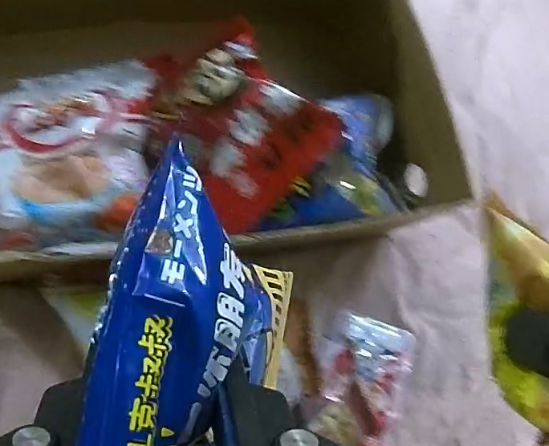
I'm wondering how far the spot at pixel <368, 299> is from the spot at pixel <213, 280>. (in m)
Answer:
0.232 m
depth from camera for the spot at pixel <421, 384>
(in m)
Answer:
0.287 m
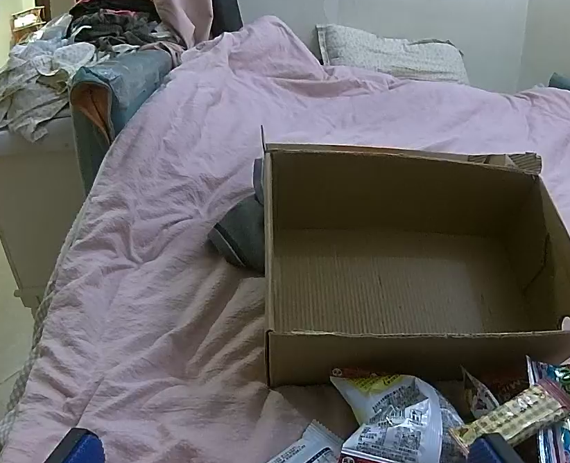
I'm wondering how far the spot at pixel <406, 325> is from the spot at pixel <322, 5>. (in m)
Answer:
1.576 m
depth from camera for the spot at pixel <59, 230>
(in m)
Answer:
0.863 m
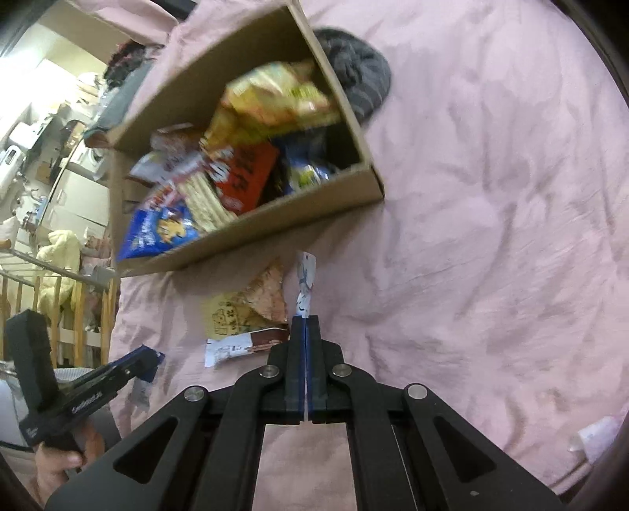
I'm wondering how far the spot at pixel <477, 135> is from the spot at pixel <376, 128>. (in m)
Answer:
0.101 m
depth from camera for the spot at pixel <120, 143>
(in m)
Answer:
0.218 m
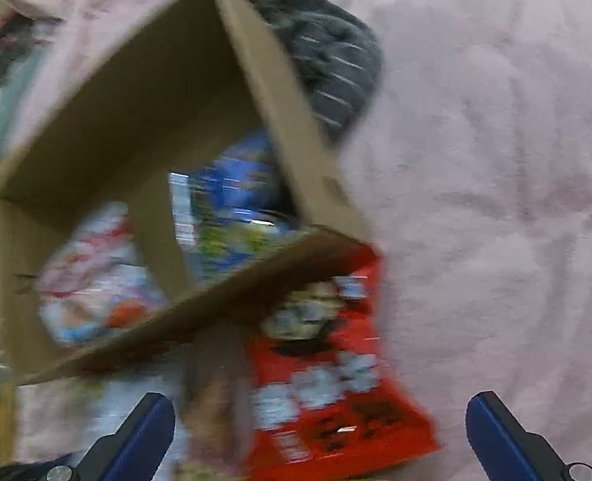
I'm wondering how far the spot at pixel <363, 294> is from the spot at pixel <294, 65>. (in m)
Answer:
0.189 m
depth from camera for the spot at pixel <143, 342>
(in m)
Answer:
0.207 m
